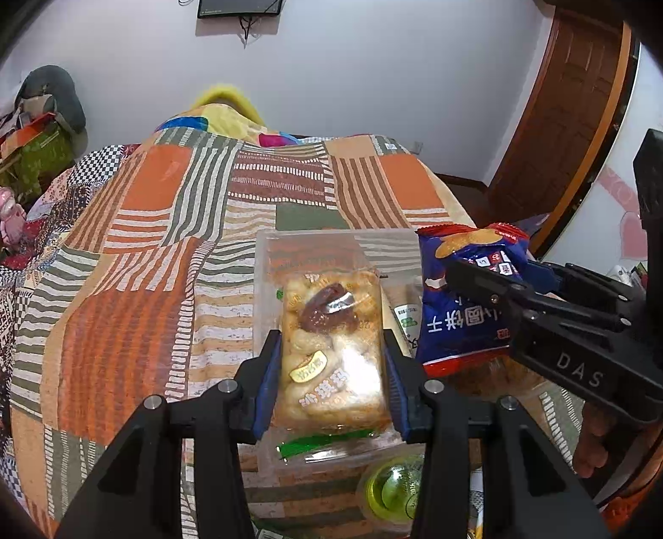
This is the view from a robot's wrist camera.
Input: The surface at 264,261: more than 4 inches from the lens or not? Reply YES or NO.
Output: YES
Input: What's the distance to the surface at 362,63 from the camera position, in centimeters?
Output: 109.4
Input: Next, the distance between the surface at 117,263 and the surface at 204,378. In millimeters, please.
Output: 268
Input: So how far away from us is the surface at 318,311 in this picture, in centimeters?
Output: 11.1
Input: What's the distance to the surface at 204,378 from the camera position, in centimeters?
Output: 18.1
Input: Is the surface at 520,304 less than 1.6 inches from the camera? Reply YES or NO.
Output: NO
